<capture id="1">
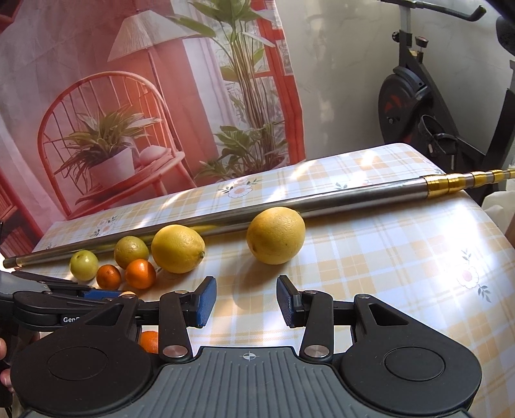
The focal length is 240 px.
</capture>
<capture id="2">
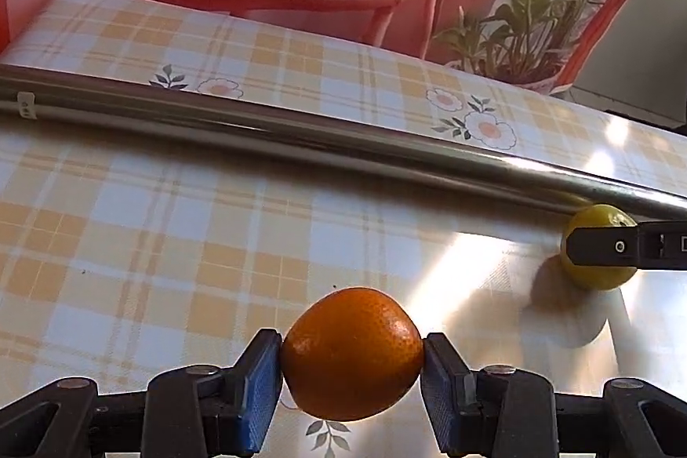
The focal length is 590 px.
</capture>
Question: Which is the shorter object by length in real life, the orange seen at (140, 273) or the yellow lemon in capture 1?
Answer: The orange.

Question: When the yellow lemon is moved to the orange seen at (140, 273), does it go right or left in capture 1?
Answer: Left.

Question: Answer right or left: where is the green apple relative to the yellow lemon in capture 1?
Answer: Left.

